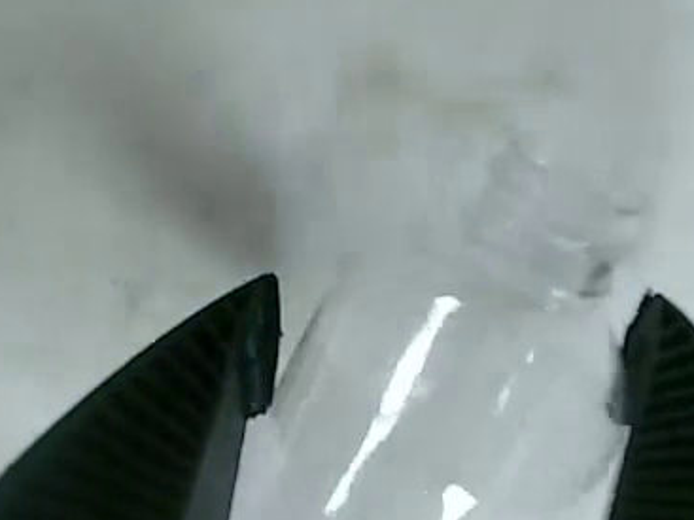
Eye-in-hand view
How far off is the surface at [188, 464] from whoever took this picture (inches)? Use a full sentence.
The z-distance from the camera to the surface at [188, 464] is 4 in.
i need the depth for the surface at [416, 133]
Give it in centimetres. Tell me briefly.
The surface at [416, 133] is at a depth of 13 cm.
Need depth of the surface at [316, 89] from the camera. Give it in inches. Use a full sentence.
The surface at [316, 89] has a depth from the camera of 5 in.
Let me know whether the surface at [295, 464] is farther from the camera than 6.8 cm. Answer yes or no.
Yes
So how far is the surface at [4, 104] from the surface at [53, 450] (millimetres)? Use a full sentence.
The segment joining the surface at [4, 104] and the surface at [53, 450] has a length of 54 mm.
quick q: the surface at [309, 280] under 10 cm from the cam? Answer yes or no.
No
